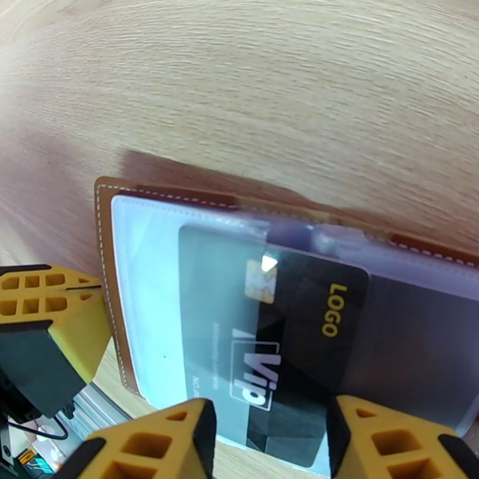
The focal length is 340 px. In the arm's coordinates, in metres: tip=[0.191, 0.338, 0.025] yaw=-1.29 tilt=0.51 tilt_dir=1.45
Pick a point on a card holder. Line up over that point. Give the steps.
Card holder: at (473, 324)
Going straight down, the gripper lands at: (287, 399)
Error right in the picture ≈ 0.048 m
Error up in the picture ≈ 0.035 m
Picture right, in the arm's axes = (cos(yaw), sin(yaw)) = (cos(-1.29), sin(-1.29)) = (0.277, -0.961)
Picture up, in the arm's axes = (-sin(yaw), cos(yaw)) = (0.961, 0.277)
Move = error right × picture right + error up × picture up = 0.048 × (0.277, -0.961) + 0.035 × (0.961, 0.277) = (0.047, -0.036) m
Goal = tip + move = (0.191, 0.338) + (0.047, -0.036) = (0.238, 0.302) m
Length of the move = √(0.047² + (-0.036)²) = 0.059 m
Lined up already (within 0.02 m)? 0.059 ≥ 0.02, so no
